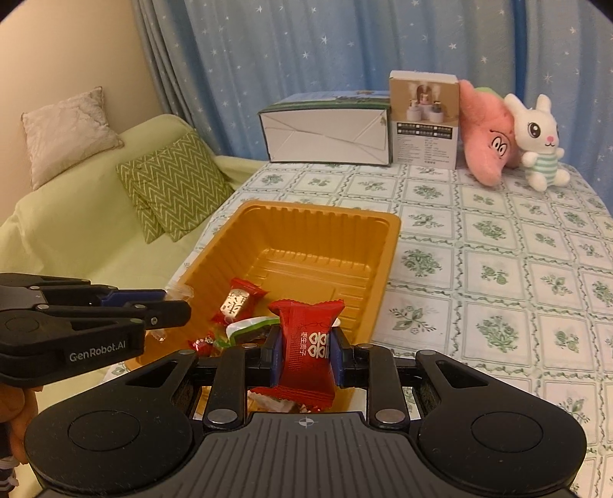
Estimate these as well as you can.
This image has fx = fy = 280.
1. I need the actual distance from the orange tray @ 387,245 to the red packet @ 309,345, not the on-screen one. (Unit: mm) A rough figure will do.
186
2. From where the camera stands, is the red packet @ 309,345 or the orange tray @ 387,245 closer?
red packet
3. The spot at pixel 380,157 — depth in mm? A rough figure will do.
530
4. What is the depth value of the counter @ 498,268 in mm? A rough figure will do.
314
